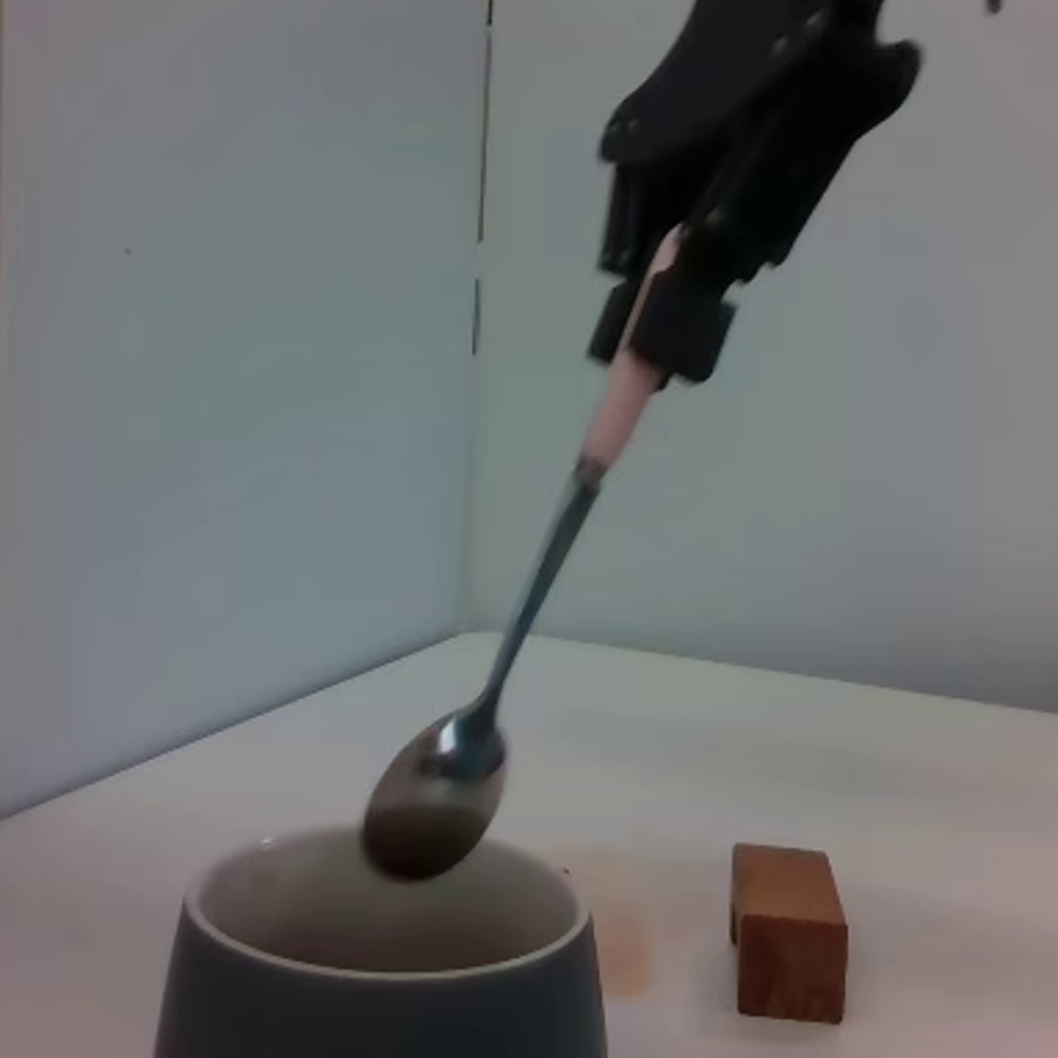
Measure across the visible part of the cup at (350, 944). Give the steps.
True size ~ 7.6 cm
Edges: (175, 944), (592, 944)
Size in the image = 592 - 175 = 417 px
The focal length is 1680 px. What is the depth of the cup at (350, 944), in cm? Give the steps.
Depth = focal length * true size / size in the image = 1680 * 7.6 / 417 = 30.6 cm
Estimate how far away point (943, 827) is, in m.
0.66
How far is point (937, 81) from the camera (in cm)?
87.2
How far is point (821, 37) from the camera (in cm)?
41.2
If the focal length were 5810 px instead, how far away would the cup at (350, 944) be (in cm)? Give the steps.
Depth = focal length * true size / size in the image = 5810 * 7.6 / 417 = 105.9 cm
